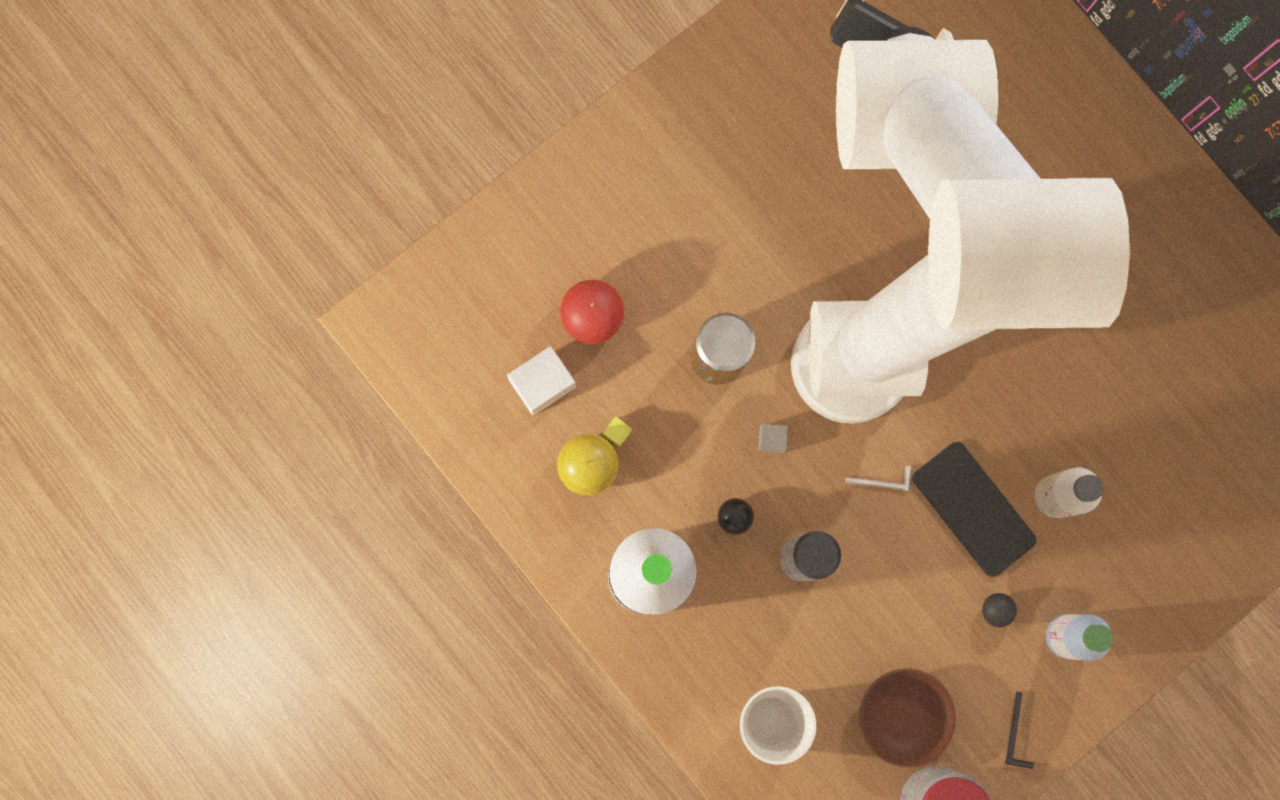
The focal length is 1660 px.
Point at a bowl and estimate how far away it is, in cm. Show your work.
Location: (907, 717)
Edge pixels: (907, 668), (907, 766)
Apparent span = 766 - 668 = 98 px
Physical span ≈ 11.1 cm
Depth = focal length · physical span / apparent span = 1660 · 11.1 / 98 = 188.0 cm
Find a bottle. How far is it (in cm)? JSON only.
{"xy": [1079, 637], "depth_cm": 184.4}
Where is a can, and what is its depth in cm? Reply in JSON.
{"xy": [810, 556], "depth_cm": 181.4}
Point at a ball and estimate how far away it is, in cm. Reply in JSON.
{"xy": [735, 516], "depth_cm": 190.8}
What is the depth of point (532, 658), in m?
2.762
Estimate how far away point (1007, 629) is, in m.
1.945
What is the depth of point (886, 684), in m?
1.919
